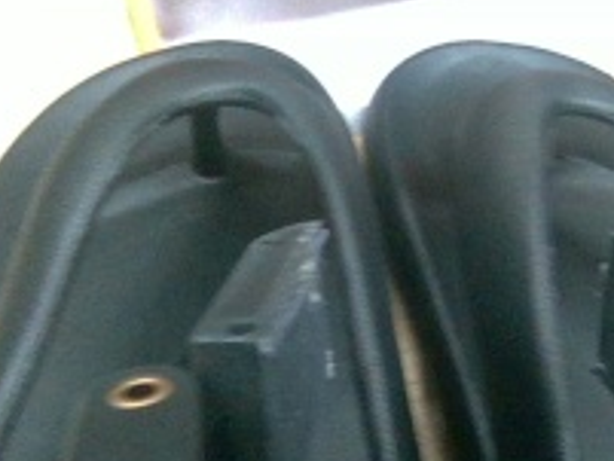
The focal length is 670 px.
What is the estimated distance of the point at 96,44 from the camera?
0.29m

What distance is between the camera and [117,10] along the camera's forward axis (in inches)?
12.23

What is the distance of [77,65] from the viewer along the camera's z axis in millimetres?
284

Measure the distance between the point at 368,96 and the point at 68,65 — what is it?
0.12 metres

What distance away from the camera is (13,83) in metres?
0.28

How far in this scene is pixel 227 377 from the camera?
75 millimetres

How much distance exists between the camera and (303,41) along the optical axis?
0.904 ft

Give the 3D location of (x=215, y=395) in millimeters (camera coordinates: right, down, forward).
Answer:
(-10, 18, 75)

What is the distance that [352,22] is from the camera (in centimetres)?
28.4

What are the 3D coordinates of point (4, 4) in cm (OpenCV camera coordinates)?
(-13.0, -9.9, 31.7)

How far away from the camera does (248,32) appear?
28.1 centimetres

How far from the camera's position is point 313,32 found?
280 mm

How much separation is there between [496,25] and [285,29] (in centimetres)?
8.9

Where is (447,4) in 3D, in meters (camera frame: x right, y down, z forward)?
(0.062, -0.100, 0.290)
